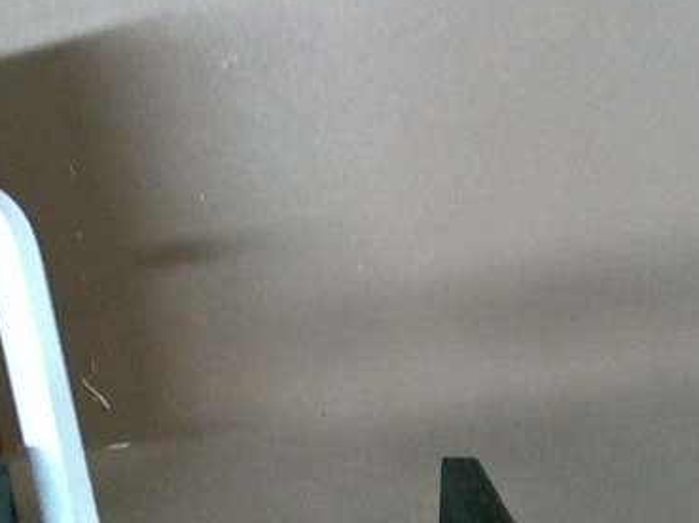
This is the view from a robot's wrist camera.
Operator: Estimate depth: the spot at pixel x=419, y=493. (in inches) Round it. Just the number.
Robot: 12
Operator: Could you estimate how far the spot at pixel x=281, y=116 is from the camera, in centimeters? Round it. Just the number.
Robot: 29
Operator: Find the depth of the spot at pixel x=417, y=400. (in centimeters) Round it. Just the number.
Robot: 30
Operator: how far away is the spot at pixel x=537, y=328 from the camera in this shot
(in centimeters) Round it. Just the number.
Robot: 30
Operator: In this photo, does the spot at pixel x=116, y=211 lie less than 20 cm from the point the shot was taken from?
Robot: no
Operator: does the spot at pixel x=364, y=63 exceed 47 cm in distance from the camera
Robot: no
